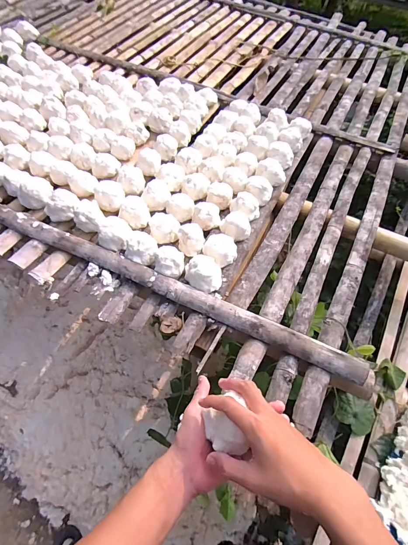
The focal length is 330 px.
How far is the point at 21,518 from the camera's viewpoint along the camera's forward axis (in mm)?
1089

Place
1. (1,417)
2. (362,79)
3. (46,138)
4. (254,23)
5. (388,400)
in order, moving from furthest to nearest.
(254,23) > (362,79) > (1,417) > (46,138) > (388,400)

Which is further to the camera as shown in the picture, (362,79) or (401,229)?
(362,79)

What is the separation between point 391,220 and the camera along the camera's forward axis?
3.341 feet

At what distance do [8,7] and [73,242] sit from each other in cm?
151.9

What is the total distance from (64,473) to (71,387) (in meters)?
0.271

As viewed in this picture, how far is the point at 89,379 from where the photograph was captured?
118.9cm

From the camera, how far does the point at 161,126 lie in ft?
3.304

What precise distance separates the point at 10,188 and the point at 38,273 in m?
0.275

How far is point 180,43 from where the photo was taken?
1397mm

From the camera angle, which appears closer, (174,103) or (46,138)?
(46,138)

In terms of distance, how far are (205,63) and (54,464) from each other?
1.582 meters

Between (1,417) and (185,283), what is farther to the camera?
(1,417)

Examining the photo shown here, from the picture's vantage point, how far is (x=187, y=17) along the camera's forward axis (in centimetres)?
155.7

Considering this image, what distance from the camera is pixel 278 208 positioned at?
0.884 meters

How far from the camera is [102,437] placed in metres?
1.097

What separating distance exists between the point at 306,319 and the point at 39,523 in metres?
1.147

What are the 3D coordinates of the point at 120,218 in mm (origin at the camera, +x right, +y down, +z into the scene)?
(-202, -129, 785)

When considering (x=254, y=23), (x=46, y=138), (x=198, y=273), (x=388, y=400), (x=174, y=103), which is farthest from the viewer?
(x=254, y=23)

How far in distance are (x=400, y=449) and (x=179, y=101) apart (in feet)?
3.665

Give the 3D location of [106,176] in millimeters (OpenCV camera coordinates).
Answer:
(-267, -263, 896)

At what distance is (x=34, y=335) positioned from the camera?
126.1cm

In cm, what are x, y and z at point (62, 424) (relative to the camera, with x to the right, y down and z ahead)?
(-50.1, 53.5, 115.0)
